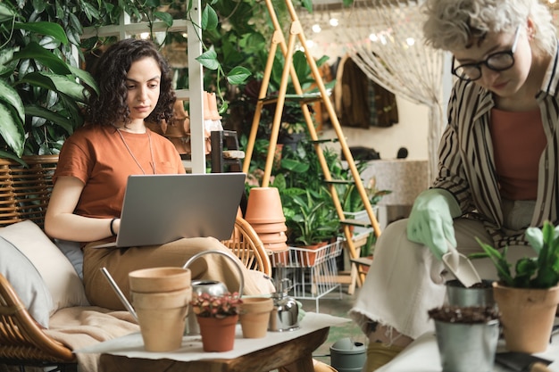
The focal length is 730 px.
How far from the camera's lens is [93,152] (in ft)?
8.29

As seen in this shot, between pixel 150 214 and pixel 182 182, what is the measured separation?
0.14 m

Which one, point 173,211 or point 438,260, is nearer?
point 438,260

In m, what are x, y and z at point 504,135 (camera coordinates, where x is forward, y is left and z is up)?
(1.95, -0.60, 0.14)

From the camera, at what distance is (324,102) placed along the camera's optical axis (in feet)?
14.4

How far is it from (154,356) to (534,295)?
30.9 inches

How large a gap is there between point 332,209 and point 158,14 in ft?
6.98

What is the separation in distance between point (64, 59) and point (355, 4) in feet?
11.8

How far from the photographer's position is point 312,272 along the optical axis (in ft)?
14.1

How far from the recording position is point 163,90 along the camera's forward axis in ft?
9.32

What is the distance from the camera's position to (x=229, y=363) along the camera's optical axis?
5.08ft

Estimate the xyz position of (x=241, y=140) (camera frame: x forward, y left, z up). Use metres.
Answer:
(5.00, 0.26, 0.31)

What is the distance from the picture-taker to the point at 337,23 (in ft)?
23.7

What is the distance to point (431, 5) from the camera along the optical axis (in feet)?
5.71

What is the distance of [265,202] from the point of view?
359cm

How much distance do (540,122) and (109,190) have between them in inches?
55.5

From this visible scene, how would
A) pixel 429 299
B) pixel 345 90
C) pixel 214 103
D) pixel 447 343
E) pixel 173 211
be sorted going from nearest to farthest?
pixel 447 343 → pixel 429 299 → pixel 173 211 → pixel 214 103 → pixel 345 90

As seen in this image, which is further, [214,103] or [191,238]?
[214,103]

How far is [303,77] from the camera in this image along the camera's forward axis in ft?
16.7

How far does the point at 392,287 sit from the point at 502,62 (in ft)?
1.90

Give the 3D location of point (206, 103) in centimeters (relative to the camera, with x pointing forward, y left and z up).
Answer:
(335, 33, 37)

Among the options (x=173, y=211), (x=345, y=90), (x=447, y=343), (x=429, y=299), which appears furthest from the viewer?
(x=345, y=90)

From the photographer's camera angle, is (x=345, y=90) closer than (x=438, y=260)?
No
